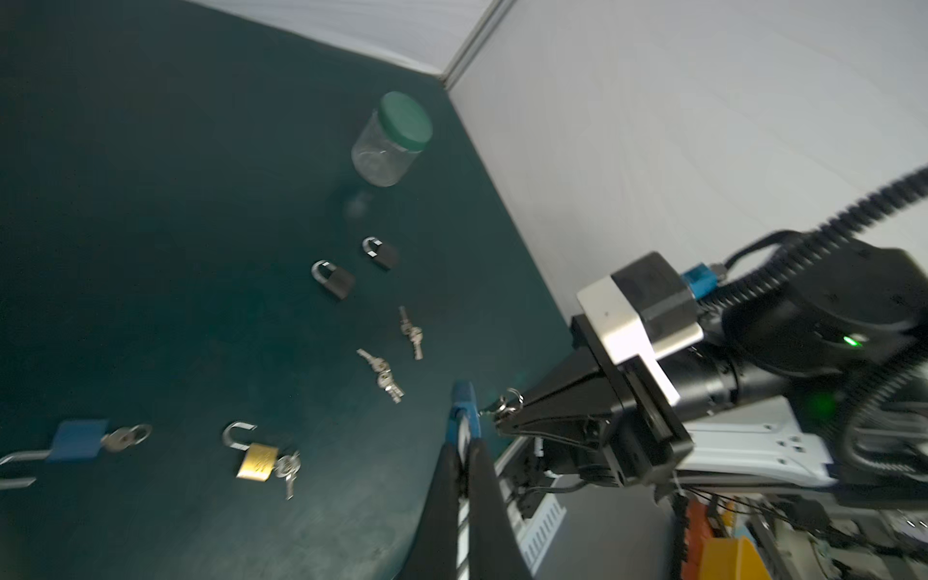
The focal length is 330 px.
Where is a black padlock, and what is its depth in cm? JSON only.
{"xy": [340, 282], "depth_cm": 41.2}
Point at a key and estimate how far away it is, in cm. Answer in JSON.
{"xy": [375, 361], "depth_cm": 41.1}
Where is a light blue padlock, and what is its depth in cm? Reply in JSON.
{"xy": [79, 440], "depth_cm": 23.5}
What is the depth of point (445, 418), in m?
0.444
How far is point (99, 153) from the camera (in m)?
0.318
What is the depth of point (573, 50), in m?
0.661
